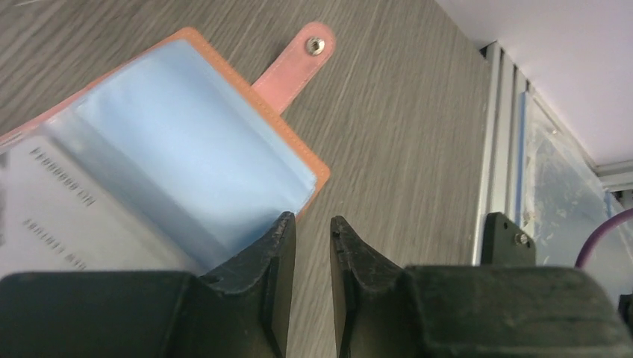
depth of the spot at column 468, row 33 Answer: 35.3 cm
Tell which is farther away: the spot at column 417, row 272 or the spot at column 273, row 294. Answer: the spot at column 273, row 294
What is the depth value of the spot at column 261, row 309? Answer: 6.0 cm
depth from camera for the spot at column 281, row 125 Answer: 17.0 cm
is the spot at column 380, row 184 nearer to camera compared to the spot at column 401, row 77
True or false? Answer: true
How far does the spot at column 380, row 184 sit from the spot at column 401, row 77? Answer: 9.5 cm
